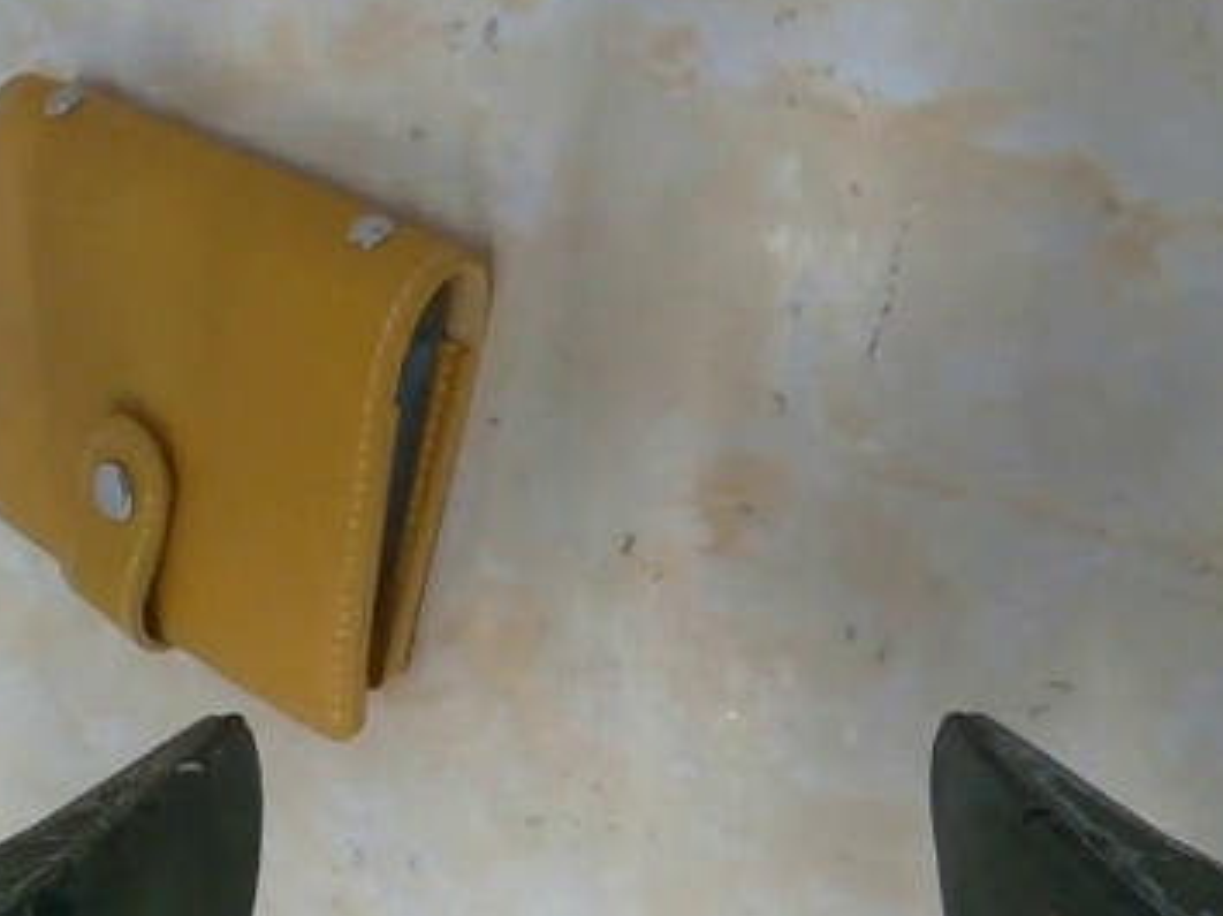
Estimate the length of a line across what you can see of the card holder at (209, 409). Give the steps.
Real size ≈ 8.0 cm
Opposite edges: (102, 613), (289, 166)
Size in pixels = sqrt((289 - 102)^2 + (613 - 166)^2) = 485 px
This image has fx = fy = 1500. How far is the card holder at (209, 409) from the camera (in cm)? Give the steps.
Distance from the camera = focal length * real size / size in pixels = 1500 * 8.0 / 485 = 24.7 cm
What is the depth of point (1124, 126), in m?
0.16
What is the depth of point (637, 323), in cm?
20.2
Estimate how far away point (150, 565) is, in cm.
24.1
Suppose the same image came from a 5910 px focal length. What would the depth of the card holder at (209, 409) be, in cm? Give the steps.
Distance from the camera = focal length * real size / size in pixels = 5910 * 8.0 / 485 = 97.5 cm
